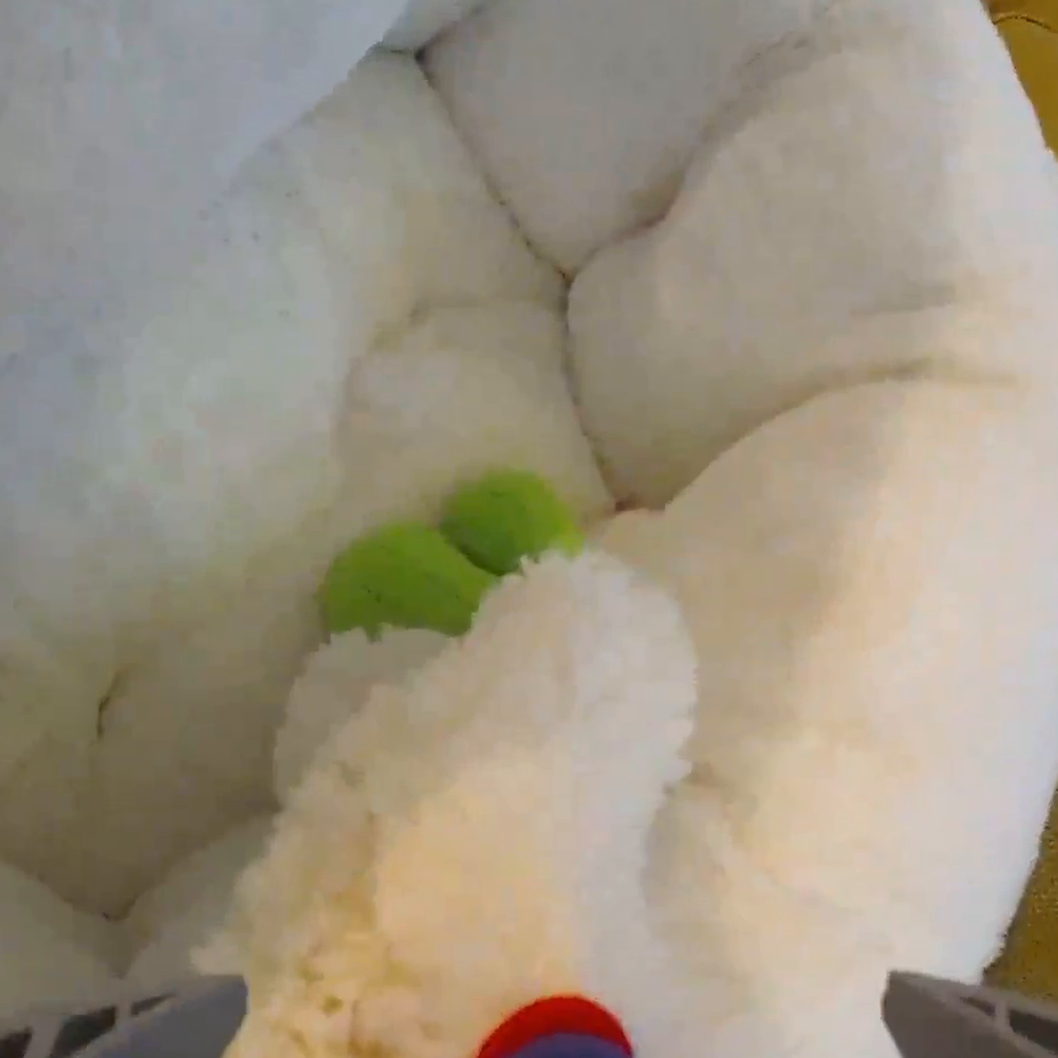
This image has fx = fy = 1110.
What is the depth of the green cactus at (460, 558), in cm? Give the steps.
Actual size ≈ 7.2 cm
Edge pixels: (324, 627), (566, 506)
Size in pixels = √((566 − 324)² + (627 − 506)²) = 271 px
Distance = focal length × actual size ÷ size in pixels = 1110 × 7.2 ÷ 271 = 29.5 cm
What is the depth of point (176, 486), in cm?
29.5
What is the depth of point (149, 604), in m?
0.295
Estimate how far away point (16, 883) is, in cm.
23.4
